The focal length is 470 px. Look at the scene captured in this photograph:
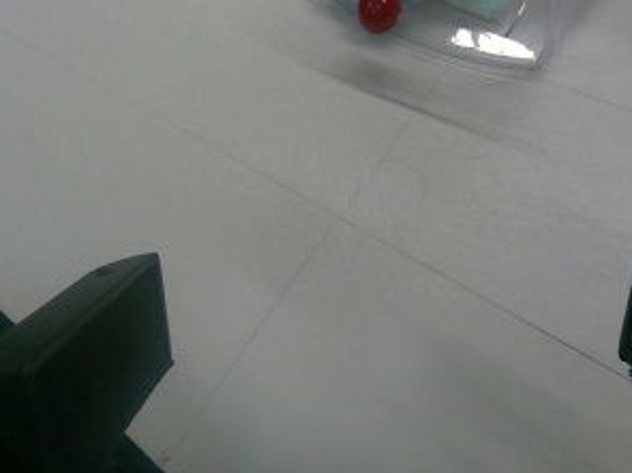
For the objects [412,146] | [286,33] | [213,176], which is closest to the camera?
[412,146]

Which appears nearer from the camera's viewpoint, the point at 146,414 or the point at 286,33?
the point at 146,414

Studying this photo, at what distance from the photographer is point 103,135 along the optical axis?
23.6 cm

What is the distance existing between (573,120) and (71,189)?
222 millimetres

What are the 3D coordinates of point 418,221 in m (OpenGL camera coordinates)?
(0.039, 0.006, -0.174)

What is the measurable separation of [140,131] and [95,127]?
27 mm

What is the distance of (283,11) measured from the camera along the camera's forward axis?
23.8cm

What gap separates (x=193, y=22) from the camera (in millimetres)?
253

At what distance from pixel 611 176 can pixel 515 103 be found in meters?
0.047

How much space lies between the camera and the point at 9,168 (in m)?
0.245

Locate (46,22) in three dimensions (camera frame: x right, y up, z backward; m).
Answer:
(-0.158, 0.126, -0.287)

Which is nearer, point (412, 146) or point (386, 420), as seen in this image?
point (386, 420)

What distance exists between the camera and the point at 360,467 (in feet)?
0.481

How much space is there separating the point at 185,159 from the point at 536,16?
16.8 cm

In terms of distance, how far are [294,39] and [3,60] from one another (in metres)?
0.178

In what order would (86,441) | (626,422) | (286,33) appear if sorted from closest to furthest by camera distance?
(86,441) → (626,422) → (286,33)

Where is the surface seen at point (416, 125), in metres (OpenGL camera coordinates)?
(0.042, 0.046, -0.191)

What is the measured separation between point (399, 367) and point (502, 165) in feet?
0.279

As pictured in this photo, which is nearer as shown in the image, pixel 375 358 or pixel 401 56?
pixel 375 358

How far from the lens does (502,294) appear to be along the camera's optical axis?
0.155 metres

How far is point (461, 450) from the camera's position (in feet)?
0.460

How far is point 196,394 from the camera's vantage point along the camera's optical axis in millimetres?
172

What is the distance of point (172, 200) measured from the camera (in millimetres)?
209
